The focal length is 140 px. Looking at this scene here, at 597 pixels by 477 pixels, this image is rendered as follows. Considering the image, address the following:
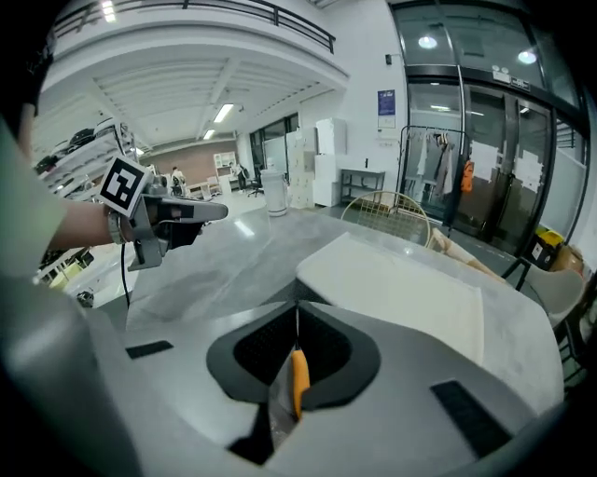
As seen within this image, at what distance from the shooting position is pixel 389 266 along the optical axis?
17.2 cm

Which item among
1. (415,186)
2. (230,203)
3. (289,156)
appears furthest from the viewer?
(230,203)

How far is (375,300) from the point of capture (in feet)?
0.439

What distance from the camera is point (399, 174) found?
1.968 meters

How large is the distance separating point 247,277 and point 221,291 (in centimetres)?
6.1

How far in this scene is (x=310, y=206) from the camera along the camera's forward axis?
10.758 feet

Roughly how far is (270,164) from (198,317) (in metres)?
4.447

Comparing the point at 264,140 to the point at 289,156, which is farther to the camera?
the point at 264,140

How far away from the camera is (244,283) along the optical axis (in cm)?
27.1

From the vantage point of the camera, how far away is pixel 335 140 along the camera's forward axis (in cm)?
222.0

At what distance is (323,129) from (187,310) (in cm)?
302.0

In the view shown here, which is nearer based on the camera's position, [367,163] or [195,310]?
[195,310]

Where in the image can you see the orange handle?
(298, 381)

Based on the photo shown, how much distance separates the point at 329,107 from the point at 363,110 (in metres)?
0.752

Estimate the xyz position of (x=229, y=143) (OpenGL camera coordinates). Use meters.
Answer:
(-3.000, 3.949, -5.070)

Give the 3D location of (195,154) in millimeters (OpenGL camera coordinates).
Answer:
(-4201, 3250, -4453)

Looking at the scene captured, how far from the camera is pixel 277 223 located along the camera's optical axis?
51.4 centimetres

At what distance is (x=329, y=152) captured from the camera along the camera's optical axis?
239.0 centimetres
